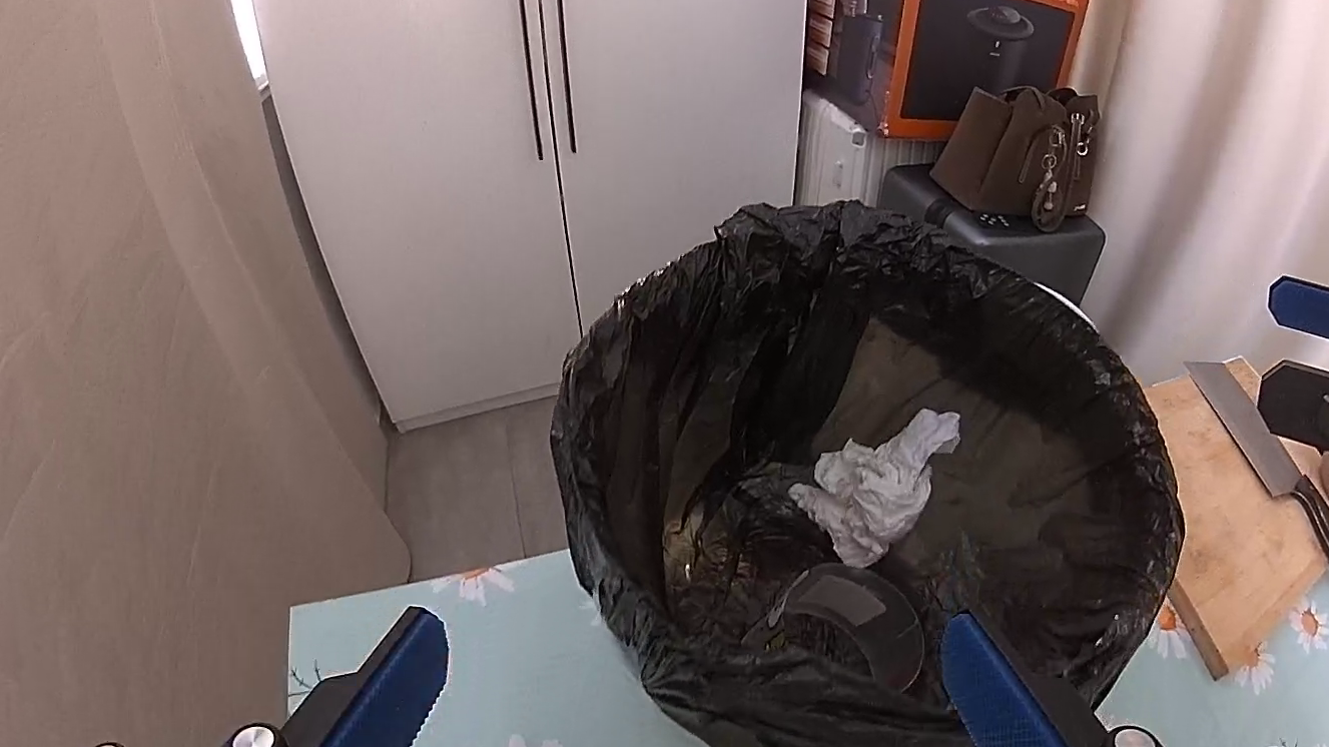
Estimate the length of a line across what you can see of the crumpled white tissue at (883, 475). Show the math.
Real size: about 9.9 cm
Opposite edges: (825, 531), (951, 412)
Size in the image = sqrt((951 - 825)^2 + (531 - 412)^2) = 173 px
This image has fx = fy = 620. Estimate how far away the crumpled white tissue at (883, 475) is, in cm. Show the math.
Depth = focal length * real size / size in the image = 620 * 9.9 / 173 = 35.5 cm
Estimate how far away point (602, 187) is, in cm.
114.2
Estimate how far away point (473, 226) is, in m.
1.114
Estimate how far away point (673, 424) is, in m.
0.304
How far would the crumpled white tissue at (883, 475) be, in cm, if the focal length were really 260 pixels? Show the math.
Depth = focal length * real size / size in the image = 260 * 9.9 / 173 = 14.9 cm
